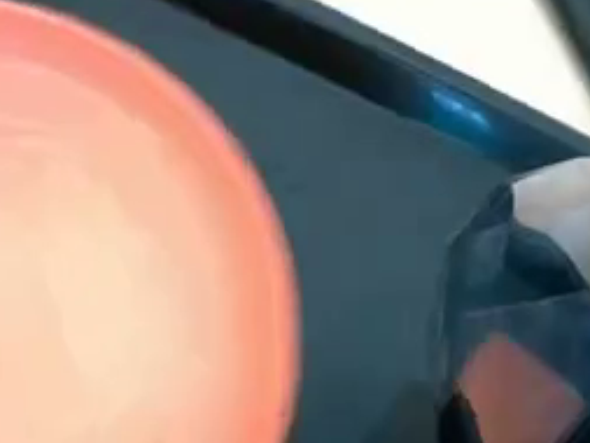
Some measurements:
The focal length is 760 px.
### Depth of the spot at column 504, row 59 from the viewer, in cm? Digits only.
34.3

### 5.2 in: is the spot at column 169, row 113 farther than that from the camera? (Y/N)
Y

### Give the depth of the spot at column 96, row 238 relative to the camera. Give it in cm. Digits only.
29.6

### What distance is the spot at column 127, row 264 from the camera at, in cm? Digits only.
29.4

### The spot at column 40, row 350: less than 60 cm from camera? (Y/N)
Y

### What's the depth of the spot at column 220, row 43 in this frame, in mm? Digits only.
334

